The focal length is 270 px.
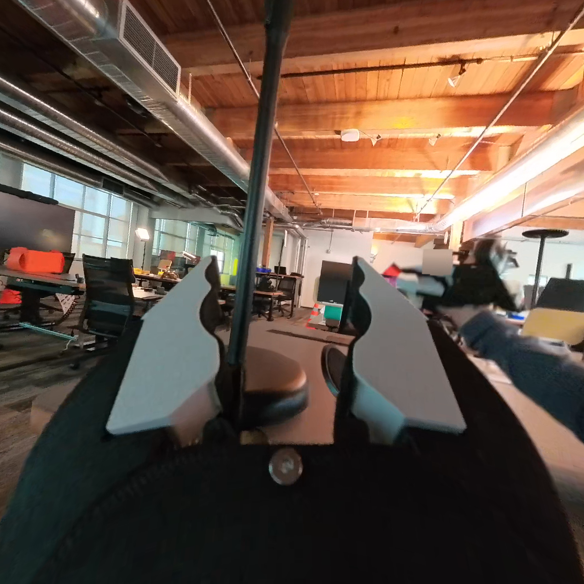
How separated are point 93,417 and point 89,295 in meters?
2.774

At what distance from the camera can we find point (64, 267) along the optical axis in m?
3.896

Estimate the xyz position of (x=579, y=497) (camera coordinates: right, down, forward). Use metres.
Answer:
(0.282, 0.201, 0.273)

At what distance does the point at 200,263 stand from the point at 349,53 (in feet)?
10.256

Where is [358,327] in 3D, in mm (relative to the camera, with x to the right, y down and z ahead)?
(27, 14, 109)

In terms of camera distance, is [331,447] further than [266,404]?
No

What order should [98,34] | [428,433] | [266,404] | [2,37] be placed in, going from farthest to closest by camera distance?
[2,37] > [98,34] > [266,404] > [428,433]

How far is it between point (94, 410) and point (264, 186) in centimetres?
40.9

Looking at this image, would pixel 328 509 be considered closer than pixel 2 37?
Yes

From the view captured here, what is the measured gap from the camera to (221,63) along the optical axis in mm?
2633

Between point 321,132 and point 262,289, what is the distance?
8.906ft

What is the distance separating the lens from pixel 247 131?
3.906 metres

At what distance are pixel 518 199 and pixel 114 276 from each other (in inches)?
234.31

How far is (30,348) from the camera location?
2.624m

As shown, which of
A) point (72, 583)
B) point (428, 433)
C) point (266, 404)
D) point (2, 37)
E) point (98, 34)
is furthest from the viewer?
point (2, 37)

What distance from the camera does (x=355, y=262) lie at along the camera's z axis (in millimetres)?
129

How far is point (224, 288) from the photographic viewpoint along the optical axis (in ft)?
15.650

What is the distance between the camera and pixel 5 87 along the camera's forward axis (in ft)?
10.152

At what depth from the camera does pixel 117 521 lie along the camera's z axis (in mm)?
44

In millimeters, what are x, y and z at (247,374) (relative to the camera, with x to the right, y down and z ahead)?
(-65, 119, 388)

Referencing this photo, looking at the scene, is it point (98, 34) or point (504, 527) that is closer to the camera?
point (504, 527)

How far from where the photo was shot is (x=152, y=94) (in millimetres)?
2475

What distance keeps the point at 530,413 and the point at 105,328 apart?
2.620 meters
